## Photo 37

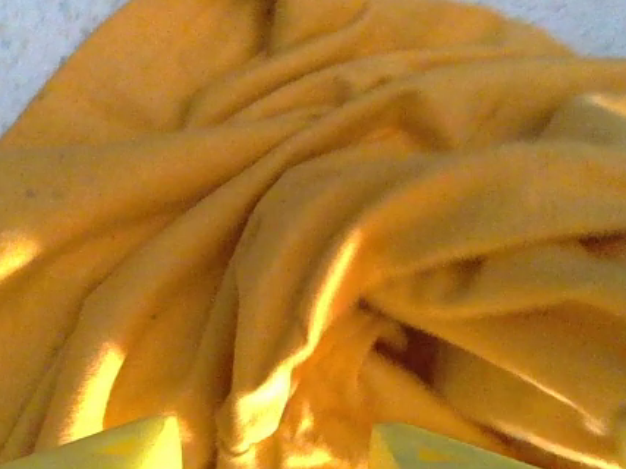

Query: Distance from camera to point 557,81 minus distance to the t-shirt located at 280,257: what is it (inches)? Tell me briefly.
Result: 3.6 in more distance.
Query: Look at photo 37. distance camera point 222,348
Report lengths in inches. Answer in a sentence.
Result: That's 6.1 in.
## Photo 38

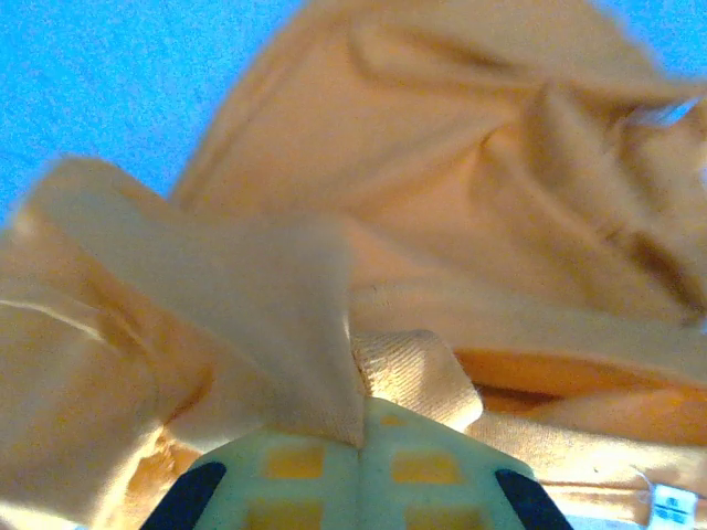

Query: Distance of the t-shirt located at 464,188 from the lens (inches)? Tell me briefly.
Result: Somewhere near 10.3 in.
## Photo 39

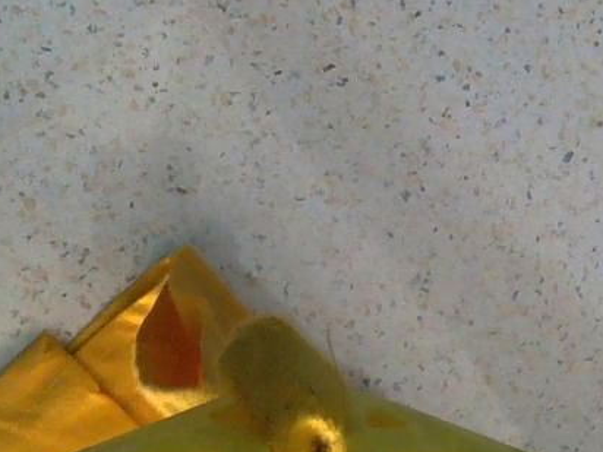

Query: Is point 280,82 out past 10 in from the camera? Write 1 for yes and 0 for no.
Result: 0
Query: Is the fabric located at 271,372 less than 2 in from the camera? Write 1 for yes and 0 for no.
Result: 0
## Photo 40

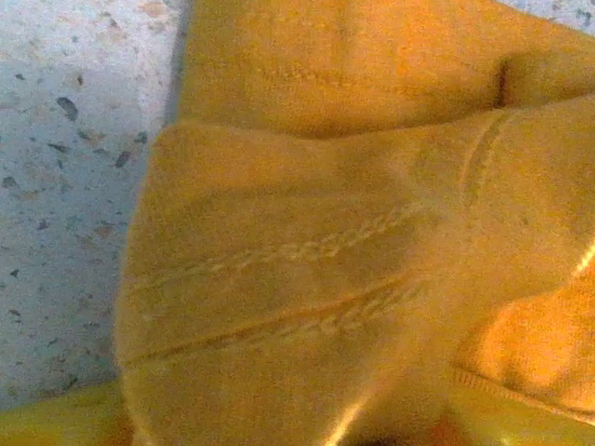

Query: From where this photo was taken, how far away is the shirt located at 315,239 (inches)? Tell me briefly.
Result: Roughly 2.6 in from the viewpoint.
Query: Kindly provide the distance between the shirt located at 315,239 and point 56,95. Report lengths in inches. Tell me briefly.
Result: Around 1.9 in.
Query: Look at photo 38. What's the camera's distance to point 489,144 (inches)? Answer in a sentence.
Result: I'd say 10.5 in.
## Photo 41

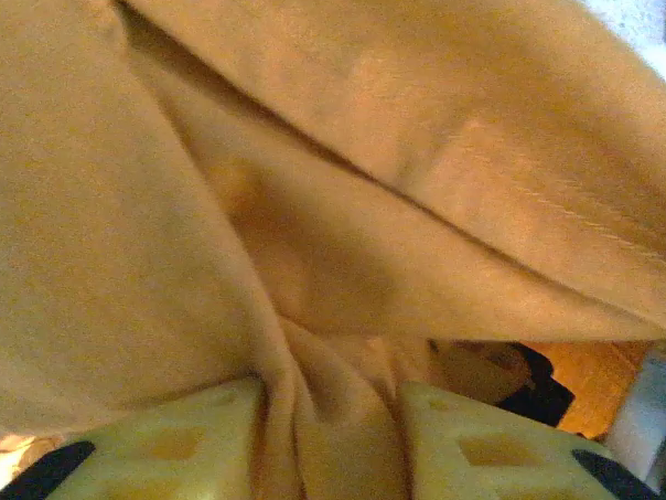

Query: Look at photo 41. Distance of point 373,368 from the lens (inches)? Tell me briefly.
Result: Estimated at 3.7 in.
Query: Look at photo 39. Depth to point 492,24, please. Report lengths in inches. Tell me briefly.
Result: Estimated at 8.1 in.
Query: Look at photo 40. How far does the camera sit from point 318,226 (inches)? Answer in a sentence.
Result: Its depth is about 2.7 in.
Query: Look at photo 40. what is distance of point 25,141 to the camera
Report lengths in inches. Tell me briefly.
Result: Around 2.9 in.
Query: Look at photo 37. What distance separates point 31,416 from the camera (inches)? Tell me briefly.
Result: Roughly 5.6 in from the viewpoint.
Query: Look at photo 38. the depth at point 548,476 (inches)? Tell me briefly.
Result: About 5.4 in from the camera.
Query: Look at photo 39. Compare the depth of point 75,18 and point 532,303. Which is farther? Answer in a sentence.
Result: Point 532,303 is further away.
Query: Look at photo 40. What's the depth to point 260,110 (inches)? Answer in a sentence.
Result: The camera is 3.3 in from point 260,110.
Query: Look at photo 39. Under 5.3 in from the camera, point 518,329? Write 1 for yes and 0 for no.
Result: 0
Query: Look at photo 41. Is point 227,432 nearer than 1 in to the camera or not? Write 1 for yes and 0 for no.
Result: 0
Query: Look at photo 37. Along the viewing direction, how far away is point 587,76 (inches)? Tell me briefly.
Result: About 9.4 in.
